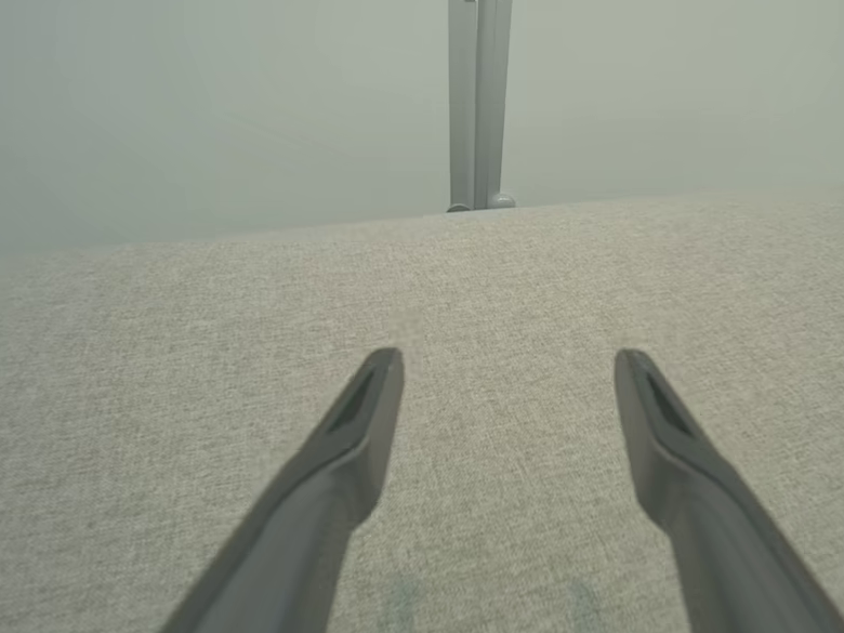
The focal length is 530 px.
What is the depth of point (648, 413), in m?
0.092
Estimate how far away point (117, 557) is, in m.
0.135
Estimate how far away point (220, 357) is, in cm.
19.8
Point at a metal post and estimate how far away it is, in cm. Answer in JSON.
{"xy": [478, 83], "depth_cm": 58.5}
